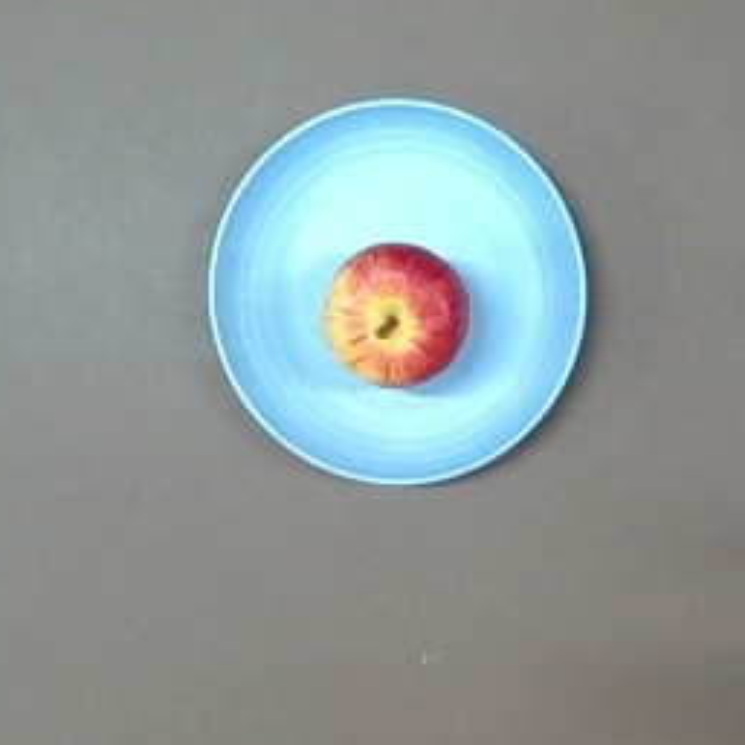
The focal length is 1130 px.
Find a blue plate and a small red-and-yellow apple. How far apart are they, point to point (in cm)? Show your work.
Blue plate: at (424, 175), depth ~ 59.5 cm
Small red-and-yellow apple: at (398, 300), depth ~ 54.8 cm
Gap across the image ~ 7.7 cm
Depth gap = 59.5 - 54.8 = 4.7 cm
Distance = sqrt(gap across the image**2 + depth gap**2) = sqrt(7.7**2 + 4.7**2) = 9.0 cm
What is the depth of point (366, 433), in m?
0.614
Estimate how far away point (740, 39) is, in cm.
59.0
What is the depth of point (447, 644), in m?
0.642
